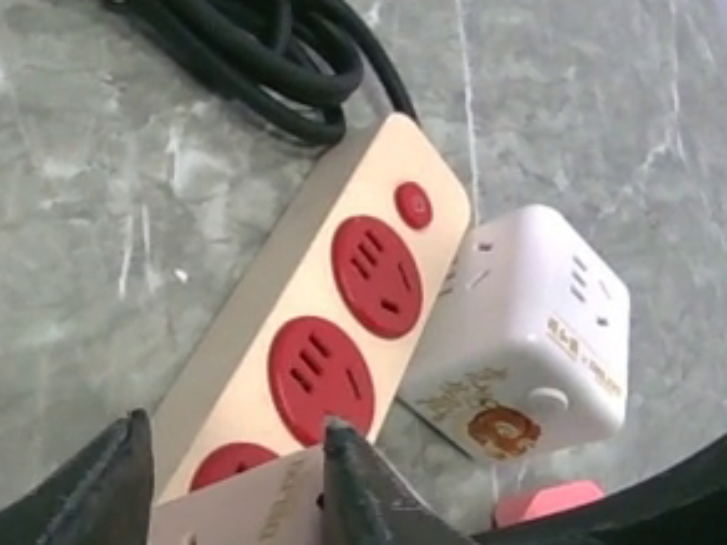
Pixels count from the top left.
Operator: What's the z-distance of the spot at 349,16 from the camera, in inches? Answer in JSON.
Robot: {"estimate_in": 13.2}
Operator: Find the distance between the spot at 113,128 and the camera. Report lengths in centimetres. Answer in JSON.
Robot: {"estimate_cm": 26.2}
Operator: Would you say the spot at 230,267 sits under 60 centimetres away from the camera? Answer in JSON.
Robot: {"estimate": true}
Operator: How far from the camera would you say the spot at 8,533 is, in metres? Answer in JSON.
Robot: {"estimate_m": 0.094}
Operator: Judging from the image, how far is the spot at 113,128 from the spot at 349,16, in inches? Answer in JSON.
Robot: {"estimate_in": 4.2}
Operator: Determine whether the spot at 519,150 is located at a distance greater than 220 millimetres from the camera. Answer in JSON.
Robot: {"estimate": true}
